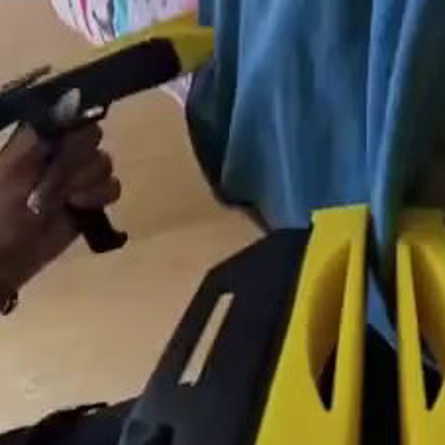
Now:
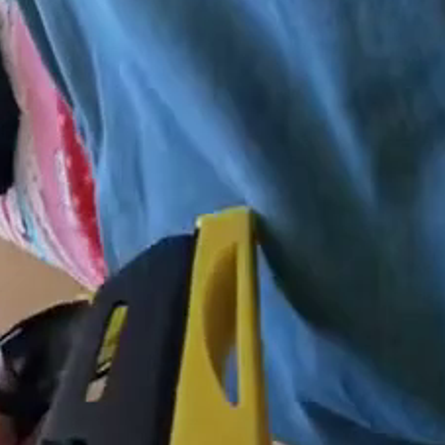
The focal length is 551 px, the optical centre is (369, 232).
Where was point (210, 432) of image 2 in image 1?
moved
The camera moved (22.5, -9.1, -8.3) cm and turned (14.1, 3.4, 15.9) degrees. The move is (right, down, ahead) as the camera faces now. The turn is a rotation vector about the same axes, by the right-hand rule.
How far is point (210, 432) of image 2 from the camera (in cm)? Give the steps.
In image 1: it moved, so can't triangulate
Estimated depth: about 7.3 cm
